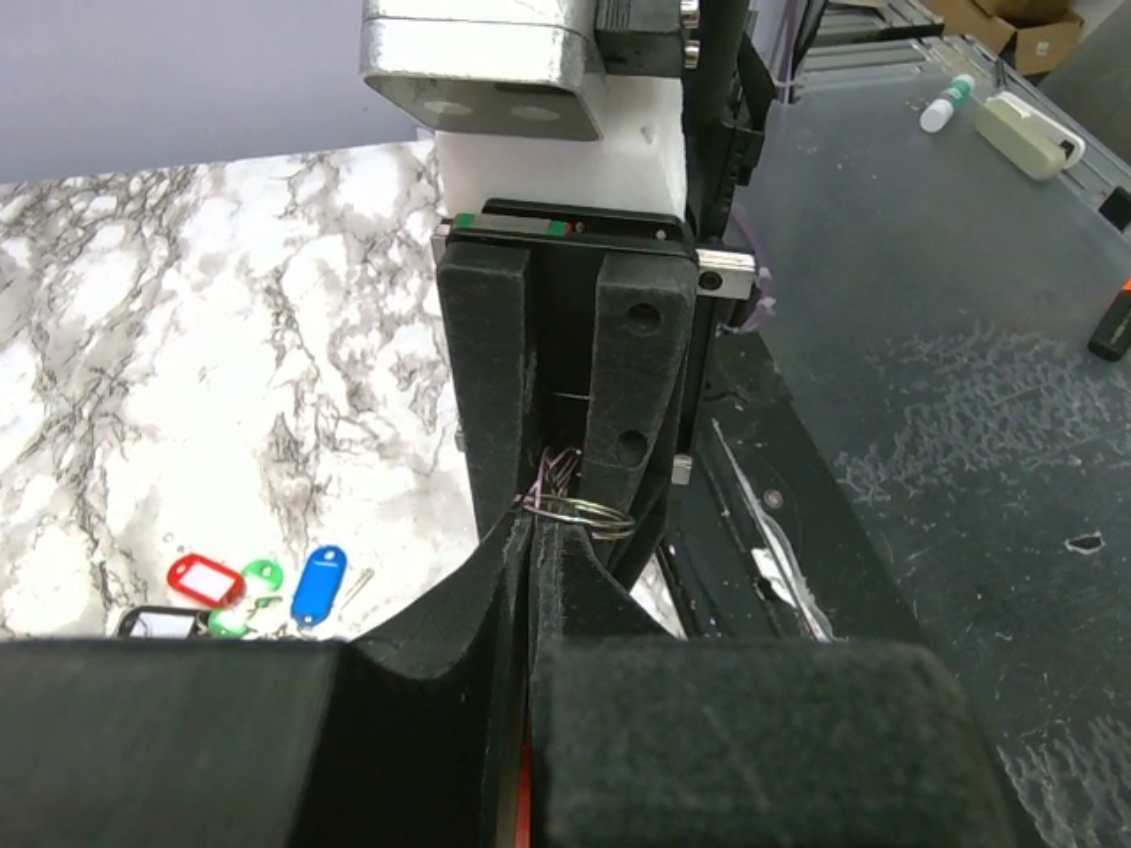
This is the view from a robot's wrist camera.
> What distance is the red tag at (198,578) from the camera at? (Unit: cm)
That's 38.0cm.
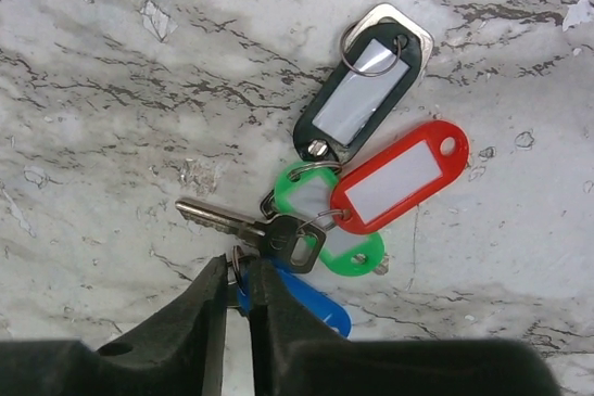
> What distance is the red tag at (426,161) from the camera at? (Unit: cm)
That's 13.6cm.
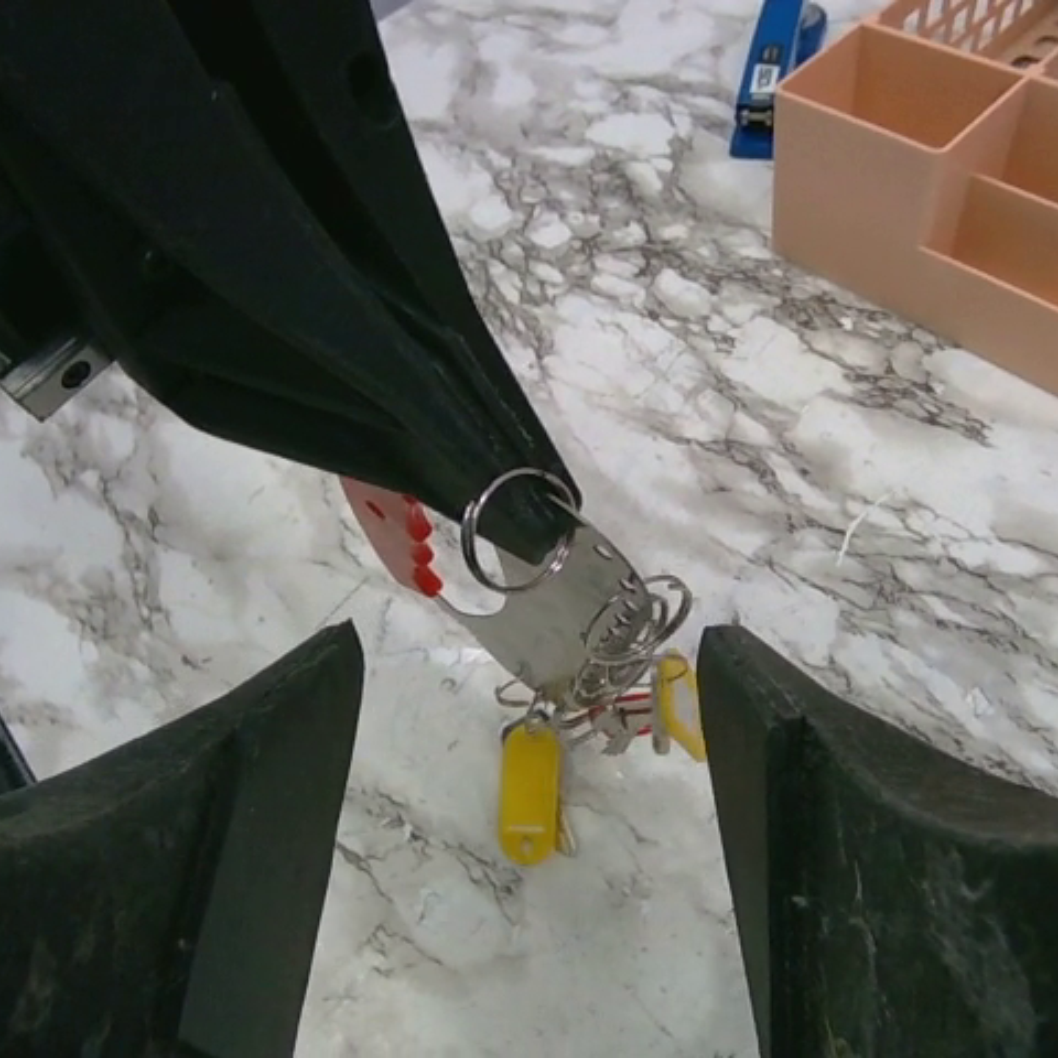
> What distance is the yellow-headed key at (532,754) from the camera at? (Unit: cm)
That's 30.9cm.
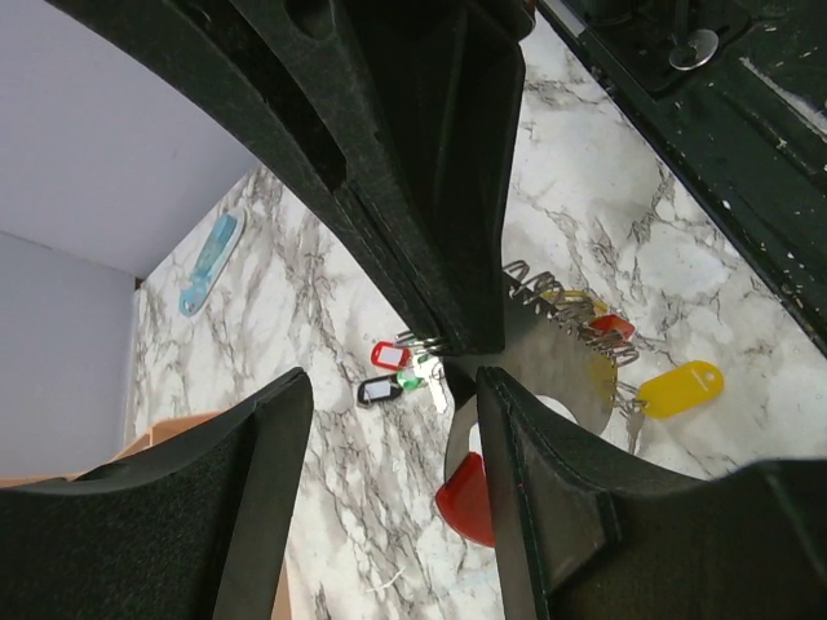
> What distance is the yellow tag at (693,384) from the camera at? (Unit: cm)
That's 28.1cm.
